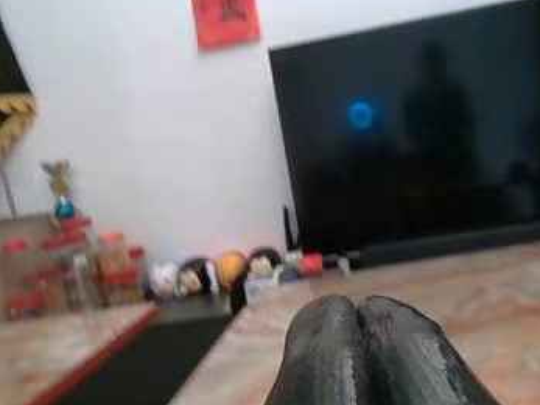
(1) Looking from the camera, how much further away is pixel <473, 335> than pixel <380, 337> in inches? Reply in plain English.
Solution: Taking pixel <380, 337> as the reference, pixel <473, 335> is farther away by 21.5 in.
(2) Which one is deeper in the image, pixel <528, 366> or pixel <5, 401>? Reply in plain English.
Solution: Checking pixel <5, 401> against pixel <528, 366>, the farther from the camera turns out to be pixel <5, 401>.
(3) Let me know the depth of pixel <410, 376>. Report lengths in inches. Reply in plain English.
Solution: The distance from the camera to pixel <410, 376> is 2.8 in.
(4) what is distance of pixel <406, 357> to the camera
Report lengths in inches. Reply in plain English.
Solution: Measured from the camera, pixel <406, 357> is 2.9 in away.
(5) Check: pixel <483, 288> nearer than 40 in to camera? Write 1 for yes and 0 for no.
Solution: 1
